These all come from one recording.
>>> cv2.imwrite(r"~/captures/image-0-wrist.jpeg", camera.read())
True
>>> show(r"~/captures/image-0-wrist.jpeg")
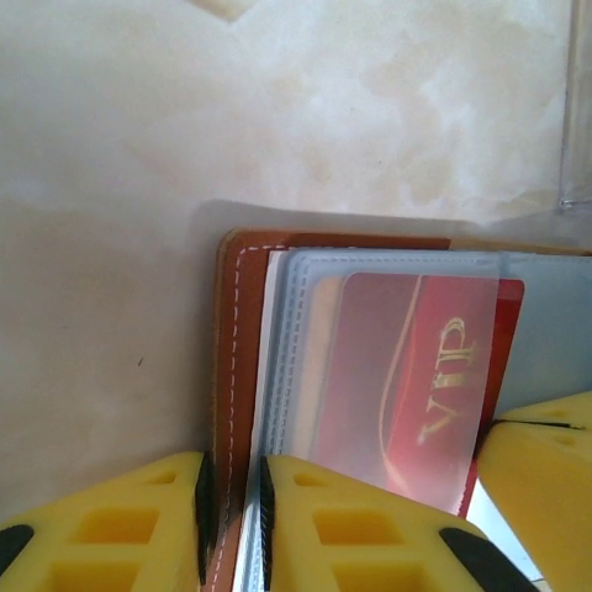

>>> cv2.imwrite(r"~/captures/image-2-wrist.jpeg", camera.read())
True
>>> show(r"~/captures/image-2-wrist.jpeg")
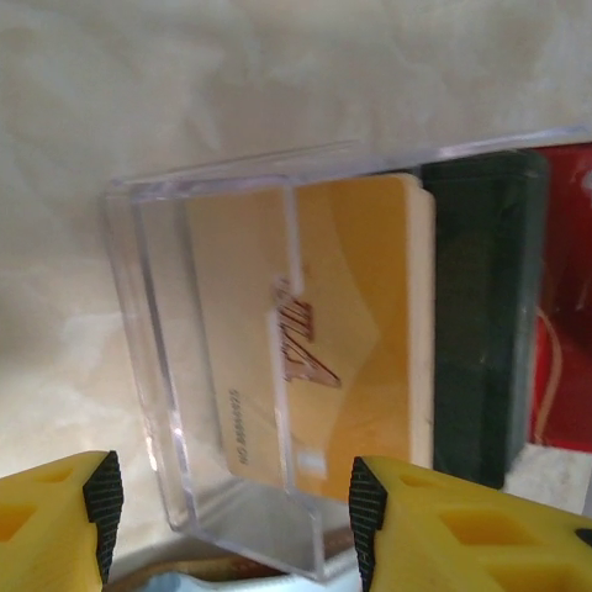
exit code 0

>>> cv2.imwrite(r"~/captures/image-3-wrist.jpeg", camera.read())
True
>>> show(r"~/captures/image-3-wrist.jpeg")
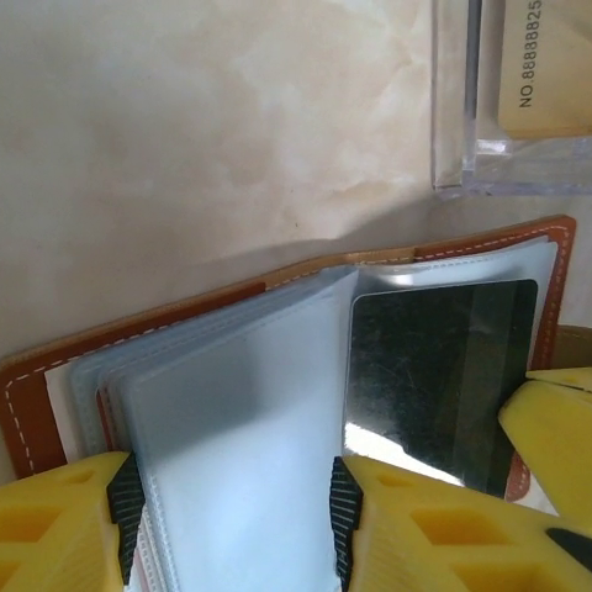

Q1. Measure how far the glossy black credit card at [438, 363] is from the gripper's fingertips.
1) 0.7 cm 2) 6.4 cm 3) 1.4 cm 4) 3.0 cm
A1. 2)

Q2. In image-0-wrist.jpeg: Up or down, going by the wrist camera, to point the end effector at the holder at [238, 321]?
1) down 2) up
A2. 2)

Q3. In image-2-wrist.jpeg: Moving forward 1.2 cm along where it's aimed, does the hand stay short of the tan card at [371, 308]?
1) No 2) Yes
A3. 2)

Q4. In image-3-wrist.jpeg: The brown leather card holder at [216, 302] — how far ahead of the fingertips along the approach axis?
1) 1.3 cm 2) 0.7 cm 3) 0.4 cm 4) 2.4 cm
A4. 4)

